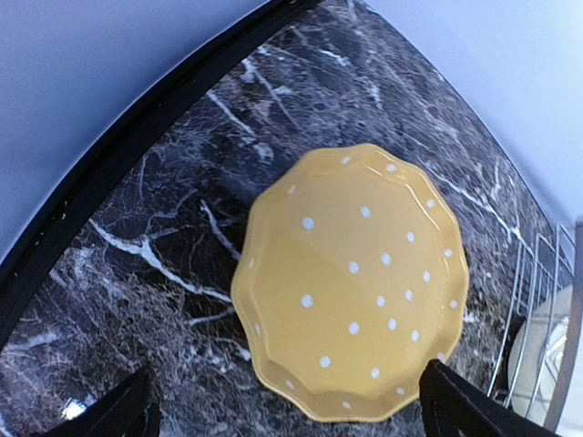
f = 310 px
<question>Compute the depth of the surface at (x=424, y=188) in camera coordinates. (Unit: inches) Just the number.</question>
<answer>9.2</answer>
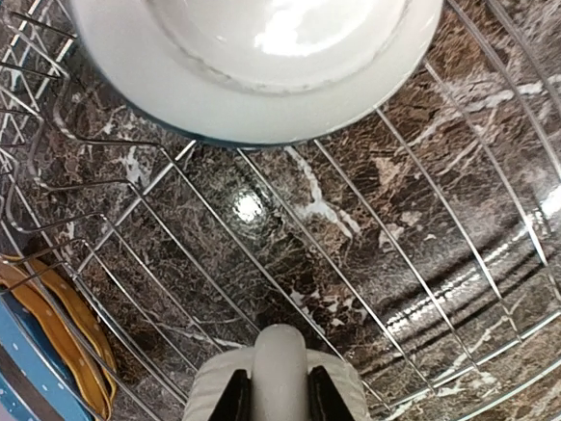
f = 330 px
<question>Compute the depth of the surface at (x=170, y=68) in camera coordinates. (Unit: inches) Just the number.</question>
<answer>2.5</answer>
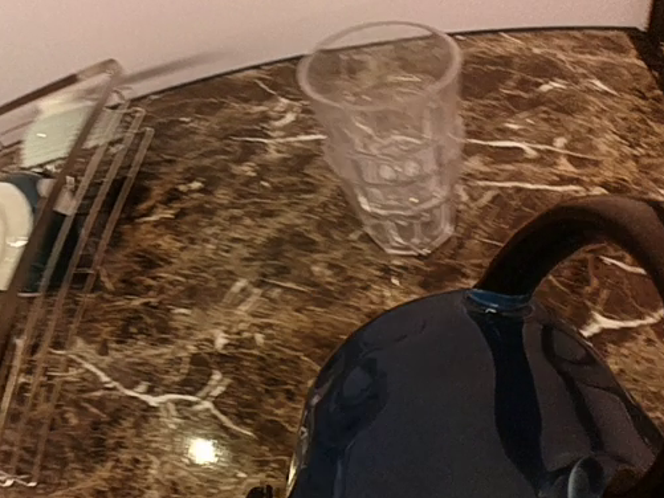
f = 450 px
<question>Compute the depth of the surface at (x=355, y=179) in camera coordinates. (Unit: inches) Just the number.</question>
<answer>9.8</answer>
